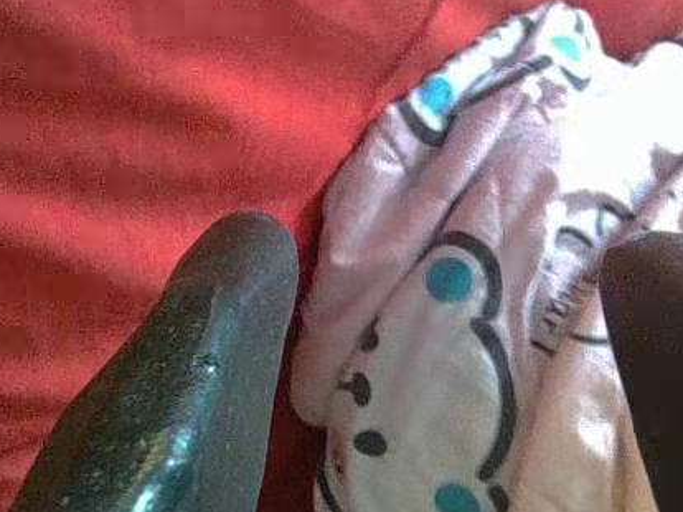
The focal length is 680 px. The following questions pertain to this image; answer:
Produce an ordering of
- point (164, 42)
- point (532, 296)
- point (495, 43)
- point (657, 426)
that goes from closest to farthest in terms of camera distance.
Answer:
point (657, 426) < point (164, 42) < point (532, 296) < point (495, 43)

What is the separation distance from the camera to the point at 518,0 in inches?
16.14

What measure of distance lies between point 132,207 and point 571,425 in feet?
0.786

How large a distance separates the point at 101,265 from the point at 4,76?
93 millimetres

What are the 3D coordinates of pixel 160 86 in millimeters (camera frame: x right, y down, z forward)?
(-56, -53, 209)

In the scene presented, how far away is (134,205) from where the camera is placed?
0.803 ft

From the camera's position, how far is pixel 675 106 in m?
0.438

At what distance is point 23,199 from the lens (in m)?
0.209

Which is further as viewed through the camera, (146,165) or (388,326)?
(388,326)

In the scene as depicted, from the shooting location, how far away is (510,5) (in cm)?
40.6

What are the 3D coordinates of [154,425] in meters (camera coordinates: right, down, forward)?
(-0.016, 0.015, 0.061)

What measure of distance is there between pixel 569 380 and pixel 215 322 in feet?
1.019

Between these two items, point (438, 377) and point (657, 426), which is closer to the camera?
point (657, 426)

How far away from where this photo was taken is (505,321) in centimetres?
36.9

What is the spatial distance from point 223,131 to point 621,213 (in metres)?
0.257

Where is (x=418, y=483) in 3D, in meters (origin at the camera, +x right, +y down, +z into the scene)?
(0.045, 0.132, 0.393)

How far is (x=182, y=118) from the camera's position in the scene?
22.7cm

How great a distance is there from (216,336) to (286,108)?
0.214m

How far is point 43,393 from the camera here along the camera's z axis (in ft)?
0.950

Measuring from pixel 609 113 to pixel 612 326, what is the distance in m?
0.348

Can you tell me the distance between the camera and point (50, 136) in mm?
197

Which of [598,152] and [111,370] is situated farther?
[598,152]

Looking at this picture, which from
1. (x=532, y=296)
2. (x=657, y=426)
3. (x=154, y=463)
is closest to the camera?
(x=154, y=463)
